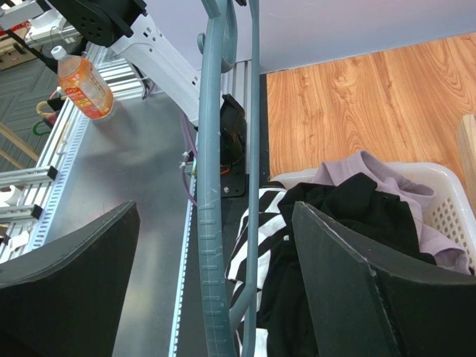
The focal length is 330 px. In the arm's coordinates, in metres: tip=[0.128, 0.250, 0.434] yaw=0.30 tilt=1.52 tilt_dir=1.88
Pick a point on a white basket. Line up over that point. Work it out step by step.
White basket: pixel (447, 216)
Going straight down, the gripper lands at: (283, 329)
Offset right in the image ≈ 0.229 m
Offset up in the image ≈ 0.137 m
Image right, in the arm's axes = (cos(yaw), sin(yaw)) = (cos(0.30), sin(0.30)) = (0.955, 0.296)
Image up, in the arm's axes = (-sin(yaw), cos(yaw)) = (-0.296, 0.955)
Move = offset right × image right + offset up × image up = 0.229 × (0.955, 0.296) + 0.137 × (-0.296, 0.955) = (0.178, 0.199) m
Target = tip + move = (0.128, 0.250) + (0.178, 0.199) = (0.306, 0.449) m
Distance to move = √(0.178² + 0.199²) = 0.267 m
Already lined up (within 0.02 m)? 0.267 ≥ 0.02, so no
